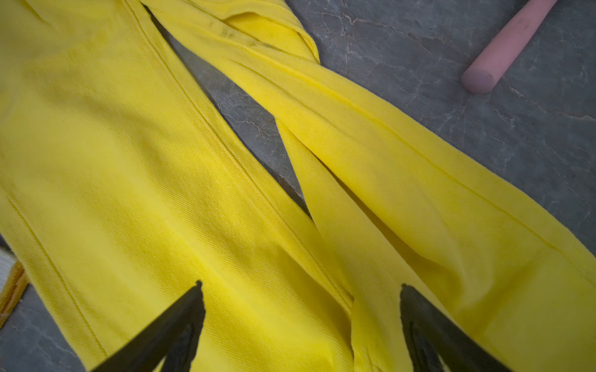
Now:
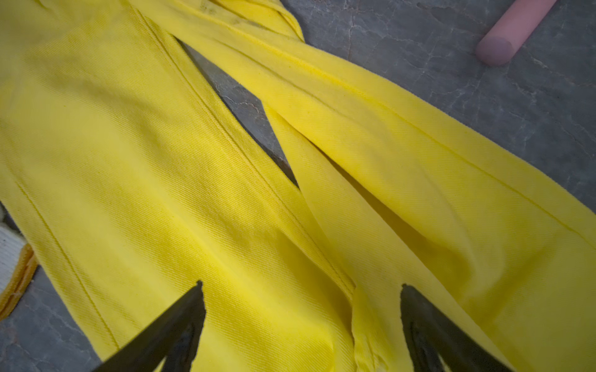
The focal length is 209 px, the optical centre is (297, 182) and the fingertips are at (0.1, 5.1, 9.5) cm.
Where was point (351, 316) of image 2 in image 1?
[351, 331]
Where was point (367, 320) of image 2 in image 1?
[367, 332]
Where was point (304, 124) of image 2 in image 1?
[312, 142]
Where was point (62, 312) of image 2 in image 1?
[52, 332]
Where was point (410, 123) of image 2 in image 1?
[409, 144]
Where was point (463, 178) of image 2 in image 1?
[455, 197]
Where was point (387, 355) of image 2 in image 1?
[386, 366]
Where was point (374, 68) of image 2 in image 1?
[373, 91]
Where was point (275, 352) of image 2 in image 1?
[275, 368]
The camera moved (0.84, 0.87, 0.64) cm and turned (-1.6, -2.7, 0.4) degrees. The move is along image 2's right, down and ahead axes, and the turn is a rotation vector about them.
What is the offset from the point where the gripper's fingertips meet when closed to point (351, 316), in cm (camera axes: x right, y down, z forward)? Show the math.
Match in image 1: (351, 331)
Lens distortion: small, but non-square pixels can throw off triangulation
Depth by eye ≈ 15.3 cm
Right of the camera ≈ 4.0 cm
Down from the camera ≈ 9.2 cm
From the fingertips = (right, down, depth) − fingertips = (4.0, 9.2, 15.3) − (0.1, 5.1, 9.5) = (3.9, 4.1, 5.8) cm
Between the fingers? no
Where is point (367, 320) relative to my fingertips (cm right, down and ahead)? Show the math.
Match in image 1: (367, 332)
Lens distortion: small, but non-square pixels can throw off triangulation
Depth by eye ≈ 14.3 cm
Right of the camera ≈ 4.8 cm
Down from the camera ≈ 8.8 cm
From the fingertips = (right, down, depth) − fingertips = (4.8, 8.8, 14.3) − (0.1, 5.1, 9.5) = (4.7, 3.7, 4.8) cm
Between the fingers? no
